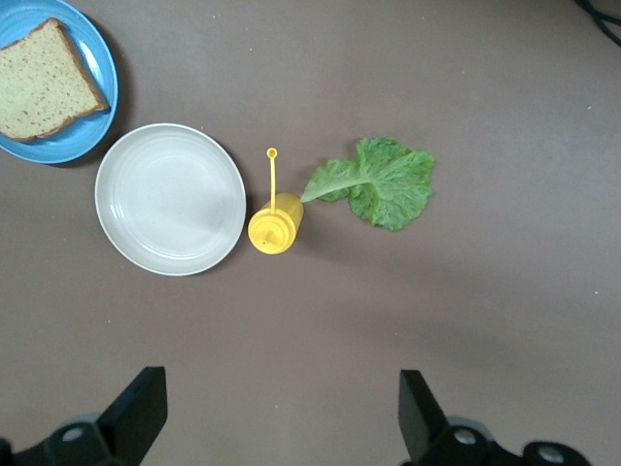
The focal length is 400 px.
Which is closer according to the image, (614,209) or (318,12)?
(318,12)

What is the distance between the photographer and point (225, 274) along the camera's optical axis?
56.3 centimetres

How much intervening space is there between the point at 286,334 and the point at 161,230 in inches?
9.04

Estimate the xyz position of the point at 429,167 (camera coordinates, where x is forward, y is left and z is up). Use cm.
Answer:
(51.2, -15.4, 8.4)

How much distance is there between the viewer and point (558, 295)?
0.55 m

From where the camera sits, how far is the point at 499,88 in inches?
19.54

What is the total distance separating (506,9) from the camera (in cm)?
47.6

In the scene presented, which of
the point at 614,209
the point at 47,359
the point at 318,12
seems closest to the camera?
the point at 318,12

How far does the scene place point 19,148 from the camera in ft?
1.69

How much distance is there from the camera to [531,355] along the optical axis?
22.59 inches

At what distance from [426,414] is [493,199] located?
472 millimetres

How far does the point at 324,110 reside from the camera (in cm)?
51.0

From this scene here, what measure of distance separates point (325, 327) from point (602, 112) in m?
0.46

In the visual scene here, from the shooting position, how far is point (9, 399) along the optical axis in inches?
24.30

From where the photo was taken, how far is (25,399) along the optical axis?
0.62 meters

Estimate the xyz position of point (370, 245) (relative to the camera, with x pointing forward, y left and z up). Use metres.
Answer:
(0.546, -0.082, -0.018)

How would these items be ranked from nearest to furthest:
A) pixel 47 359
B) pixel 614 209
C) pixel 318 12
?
pixel 318 12 → pixel 614 209 → pixel 47 359

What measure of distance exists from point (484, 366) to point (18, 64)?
739mm

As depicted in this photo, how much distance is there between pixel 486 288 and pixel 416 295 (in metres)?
0.10

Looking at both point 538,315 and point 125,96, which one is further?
point 538,315

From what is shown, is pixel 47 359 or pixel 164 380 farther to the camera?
pixel 47 359

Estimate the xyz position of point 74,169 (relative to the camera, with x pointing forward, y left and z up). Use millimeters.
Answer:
(537, 319, 86)

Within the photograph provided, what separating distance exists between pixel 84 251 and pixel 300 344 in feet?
1.10
